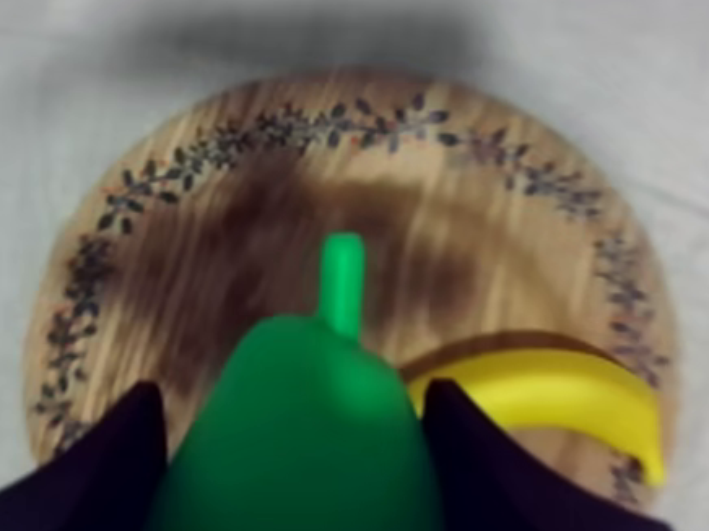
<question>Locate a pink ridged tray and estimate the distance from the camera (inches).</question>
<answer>This photo doesn't show any pink ridged tray.</answer>
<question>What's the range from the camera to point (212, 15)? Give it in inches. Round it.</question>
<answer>10 inches</answer>
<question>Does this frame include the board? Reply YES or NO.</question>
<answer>YES</answer>
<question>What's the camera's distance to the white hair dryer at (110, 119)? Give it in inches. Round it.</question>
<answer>I can't answer that: there isn't a white hair dryer in the photo.</answer>
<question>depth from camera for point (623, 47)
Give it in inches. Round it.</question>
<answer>10 inches</answer>
